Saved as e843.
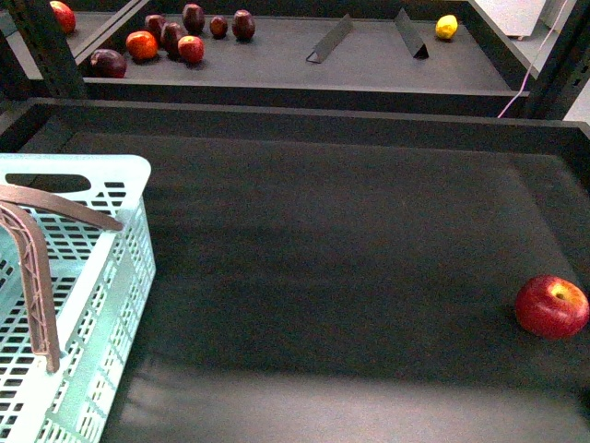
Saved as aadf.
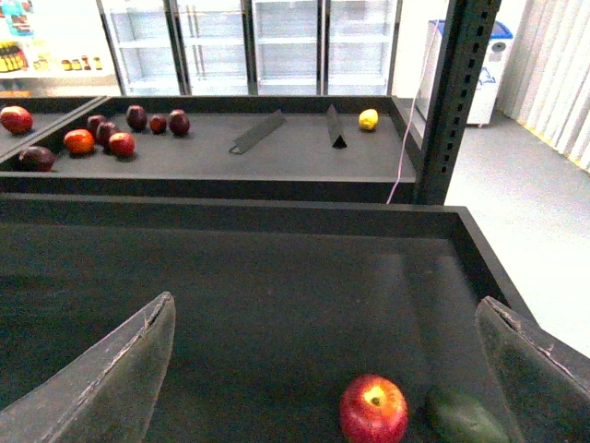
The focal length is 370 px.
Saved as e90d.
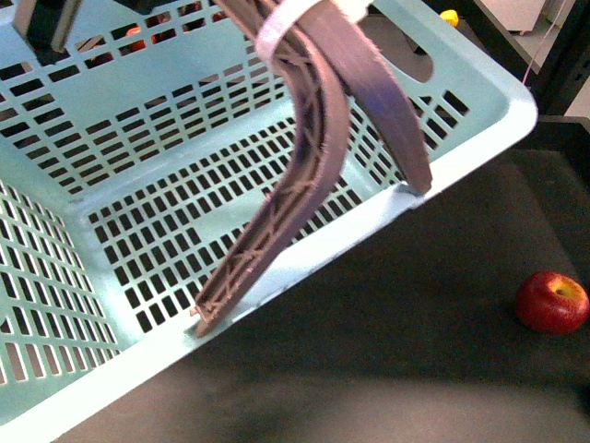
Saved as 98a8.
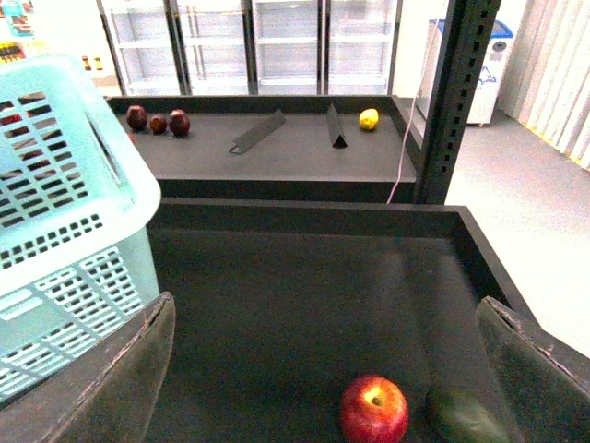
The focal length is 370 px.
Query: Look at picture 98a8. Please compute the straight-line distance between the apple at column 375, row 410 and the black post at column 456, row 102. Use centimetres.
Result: About 54.9 centimeters.
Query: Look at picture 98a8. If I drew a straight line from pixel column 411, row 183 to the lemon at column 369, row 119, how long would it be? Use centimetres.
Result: Estimated: 53.7 centimeters.
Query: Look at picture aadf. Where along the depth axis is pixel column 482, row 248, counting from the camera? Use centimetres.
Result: Somewhere near 66.7 centimeters.
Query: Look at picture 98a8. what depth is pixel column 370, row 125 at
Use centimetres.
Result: It's about 131.9 centimeters away.
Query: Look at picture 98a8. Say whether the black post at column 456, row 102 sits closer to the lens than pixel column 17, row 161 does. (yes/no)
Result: no
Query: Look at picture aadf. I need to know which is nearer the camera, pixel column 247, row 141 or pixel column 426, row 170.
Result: Pixel column 426, row 170 is nearer the lens.
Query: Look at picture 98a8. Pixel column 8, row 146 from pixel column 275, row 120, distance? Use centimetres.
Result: Looks like 105.8 centimeters.
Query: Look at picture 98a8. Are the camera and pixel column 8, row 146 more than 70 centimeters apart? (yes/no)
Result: no
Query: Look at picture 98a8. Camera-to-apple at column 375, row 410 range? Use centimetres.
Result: Roughly 42.2 centimeters from the viewpoint.
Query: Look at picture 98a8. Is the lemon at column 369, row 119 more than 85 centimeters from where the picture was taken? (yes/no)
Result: yes
